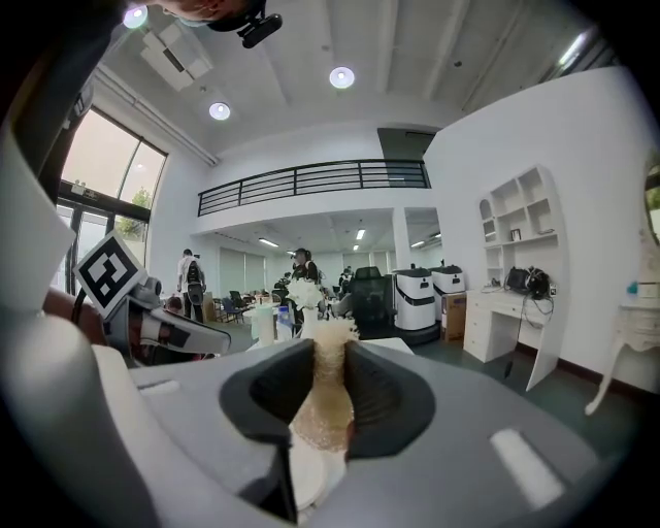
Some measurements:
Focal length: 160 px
<question>depth from camera for the spot at pixel (446, 173)</question>
<answer>roughly 2.28m</answer>
<question>Report the depth value at the spot at pixel (468, 239).</question>
<answer>roughly 1.95m</answer>
<question>the depth at the spot at pixel (310, 226)?</question>
<answer>roughly 4.31m</answer>
<question>Which one is more in the foreground, the spot at pixel (202, 255) or the spot at pixel (469, 253)?</question>
<answer>the spot at pixel (469, 253)</answer>
<question>The spot at pixel (189, 238) is how far from the camera?</question>
<answer>roughly 3.31m</answer>
<question>How far away from the viewer does the spot at pixel (464, 257) sit?</question>
<answer>roughly 2.08m</answer>
